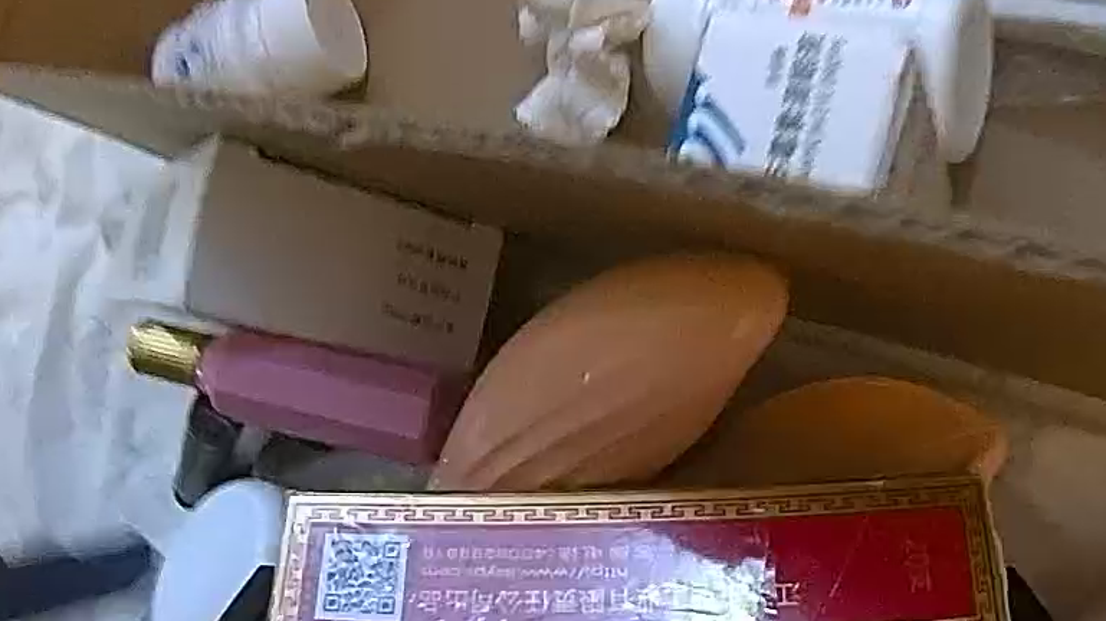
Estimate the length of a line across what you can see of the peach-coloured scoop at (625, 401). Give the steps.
Real size ~ 2.3 cm
Endpoints: (542, 310), (676, 456)
Size in pixels = sqrt((676 - 542)**2 + (456 - 310)**2) = 198 px
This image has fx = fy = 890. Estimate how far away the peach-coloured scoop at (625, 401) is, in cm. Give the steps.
Distance = focal length * real size / size in pixels = 890 * 2.3 / 198 = 10.3 cm
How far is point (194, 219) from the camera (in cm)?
11.9
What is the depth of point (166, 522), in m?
0.21
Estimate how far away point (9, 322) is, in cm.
26.3
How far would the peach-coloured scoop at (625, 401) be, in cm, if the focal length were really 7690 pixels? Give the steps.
Distance = focal length * real size / size in pixels = 7690 * 2.3 / 198 = 89.3 cm
